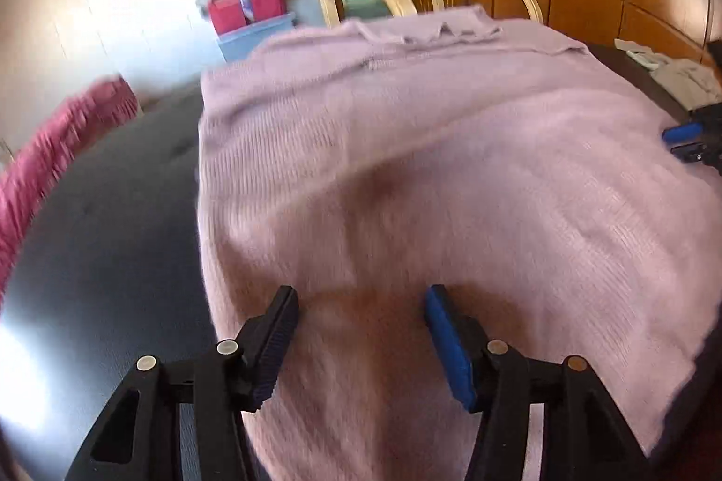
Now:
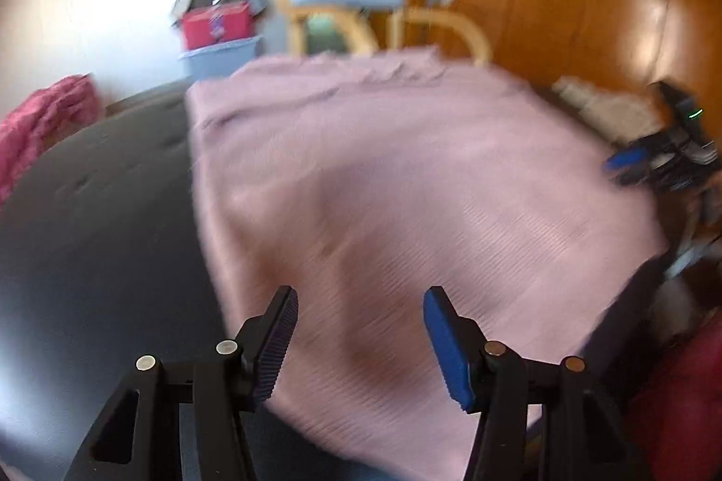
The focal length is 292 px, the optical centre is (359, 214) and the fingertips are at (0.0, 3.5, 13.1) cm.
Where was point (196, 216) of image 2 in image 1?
[200, 235]
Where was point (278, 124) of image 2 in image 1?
[298, 112]
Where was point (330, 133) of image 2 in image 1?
[359, 116]
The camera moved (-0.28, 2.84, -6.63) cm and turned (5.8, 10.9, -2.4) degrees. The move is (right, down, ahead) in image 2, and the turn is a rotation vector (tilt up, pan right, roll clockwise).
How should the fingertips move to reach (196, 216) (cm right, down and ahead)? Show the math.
Match in image 1: (200, 235)
Lens distortion: large, but it has little effect on this depth
Corrected for the turn = (200, 235) rotated by (-5.8, -10.9, 2.4) degrees = (114, 261)
Parallax in x = 114 - 196 = -82 px
Pixels from centre = 114 - 359 = -245 px
Depth = (focal length * move right - pixels from centre * move ahead) / parallax = (292 * (-0.28) - (-245) * (-6.63)) / (-82) = (-81.76 - 1624.35) / (-82) = -1706.11 / (-82) = 20.8 cm
Right of the camera ~ -13.2 cm
Down from the camera ~ 0.2 cm
Offset = (right, down, depth) - fingertips = (-13.2, 0.2, 20.8) - (0.0, 3.5, 13.1) = (-13.2, -3.3, 7.7) cm
Between the fingers? no
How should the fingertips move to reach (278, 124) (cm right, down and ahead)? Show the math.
Match in image 1: (298, 112)
Lens distortion: too large to triangulate
Estimated depth ~ 30.5 cm
Right of the camera ~ -9.0 cm
Down from the camera ~ -10.0 cm
Offset = (right, down, depth) - fingertips = (-9.0, -10.0, 30.5) - (0.0, 3.5, 13.1) = (-9.0, -13.5, 17.4) cm
Between the fingers? no
